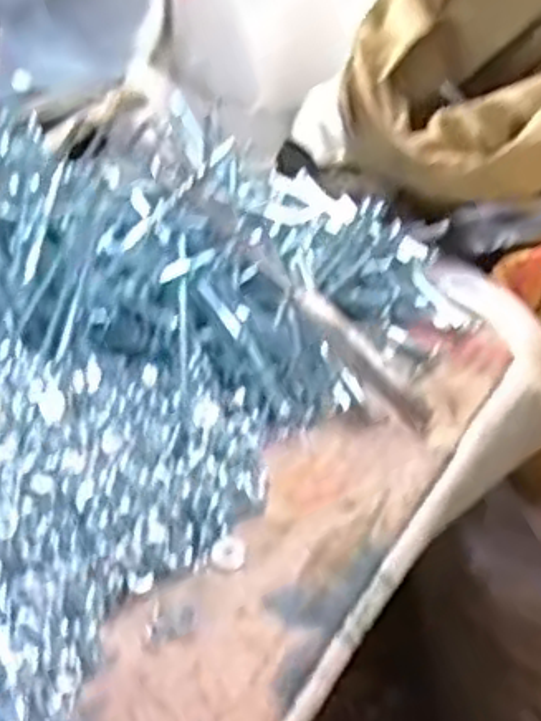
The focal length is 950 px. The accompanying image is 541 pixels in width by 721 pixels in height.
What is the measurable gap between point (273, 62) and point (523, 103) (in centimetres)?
64.3

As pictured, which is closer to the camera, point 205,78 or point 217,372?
point 217,372

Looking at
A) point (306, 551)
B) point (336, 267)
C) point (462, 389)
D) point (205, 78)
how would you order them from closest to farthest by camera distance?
point (306, 551) → point (462, 389) → point (336, 267) → point (205, 78)

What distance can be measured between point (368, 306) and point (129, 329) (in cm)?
16.6

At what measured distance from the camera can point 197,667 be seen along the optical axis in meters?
0.46

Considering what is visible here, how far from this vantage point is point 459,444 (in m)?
0.56

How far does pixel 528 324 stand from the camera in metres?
0.66

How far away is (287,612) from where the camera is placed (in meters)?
0.48

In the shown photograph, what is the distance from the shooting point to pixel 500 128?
2.543 feet

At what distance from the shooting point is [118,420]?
57.2cm

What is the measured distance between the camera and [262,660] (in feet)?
1.51

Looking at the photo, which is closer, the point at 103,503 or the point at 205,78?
the point at 103,503

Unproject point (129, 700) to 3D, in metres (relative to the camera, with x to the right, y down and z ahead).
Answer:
(-0.067, 0.162, 0.456)

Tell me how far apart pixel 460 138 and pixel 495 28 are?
0.15 meters

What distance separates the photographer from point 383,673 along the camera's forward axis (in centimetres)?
98.6

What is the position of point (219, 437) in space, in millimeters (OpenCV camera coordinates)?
(-31, 47, 579)

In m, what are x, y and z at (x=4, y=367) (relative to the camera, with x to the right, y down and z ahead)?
(-0.166, 0.005, 0.585)

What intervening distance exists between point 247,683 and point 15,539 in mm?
143

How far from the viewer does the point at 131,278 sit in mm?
617

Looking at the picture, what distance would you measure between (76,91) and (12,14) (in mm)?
132

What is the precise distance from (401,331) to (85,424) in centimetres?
22.0

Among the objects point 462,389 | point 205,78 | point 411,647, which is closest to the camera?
point 462,389
